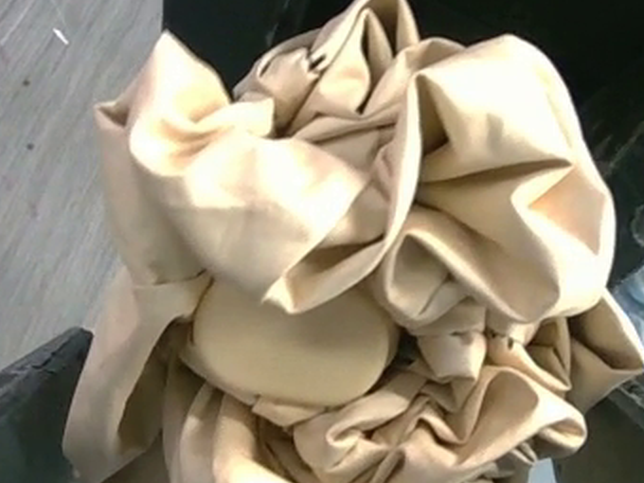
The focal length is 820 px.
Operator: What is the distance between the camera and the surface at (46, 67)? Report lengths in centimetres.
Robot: Around 37.2 cm.
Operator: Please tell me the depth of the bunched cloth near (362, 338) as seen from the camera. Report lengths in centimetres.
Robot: Roughly 8.9 cm from the viewpoint.
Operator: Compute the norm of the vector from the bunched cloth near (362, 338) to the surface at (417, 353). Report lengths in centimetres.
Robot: I'd say 0.8 cm.
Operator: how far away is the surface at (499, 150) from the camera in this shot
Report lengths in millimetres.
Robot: It's roughly 80 mm from the lens.
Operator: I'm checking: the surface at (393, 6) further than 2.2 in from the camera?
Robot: yes
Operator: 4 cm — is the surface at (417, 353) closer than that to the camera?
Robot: no
